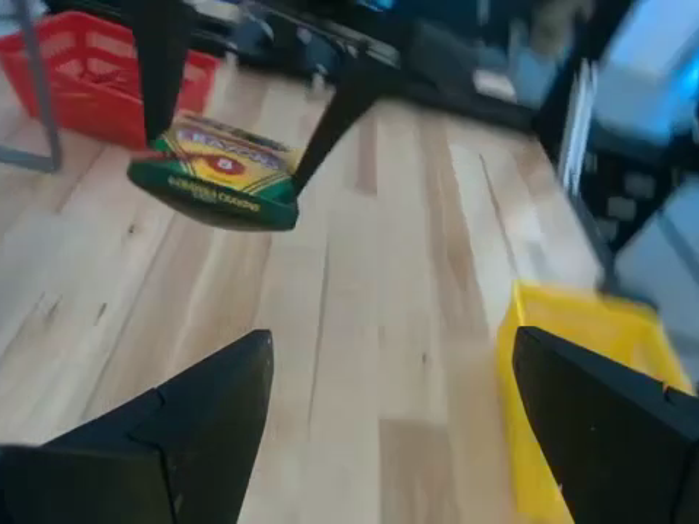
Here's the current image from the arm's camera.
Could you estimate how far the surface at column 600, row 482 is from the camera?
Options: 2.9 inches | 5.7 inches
2.9 inches
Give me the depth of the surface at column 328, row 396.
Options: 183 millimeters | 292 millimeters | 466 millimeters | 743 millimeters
292 millimeters
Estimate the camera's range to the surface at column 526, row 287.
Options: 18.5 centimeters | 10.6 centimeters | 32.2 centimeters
32.2 centimeters
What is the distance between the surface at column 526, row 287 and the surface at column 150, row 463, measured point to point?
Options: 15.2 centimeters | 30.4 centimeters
30.4 centimeters
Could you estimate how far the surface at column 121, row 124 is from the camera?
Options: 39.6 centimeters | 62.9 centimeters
39.6 centimeters
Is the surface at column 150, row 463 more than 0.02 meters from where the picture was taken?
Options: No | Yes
Yes
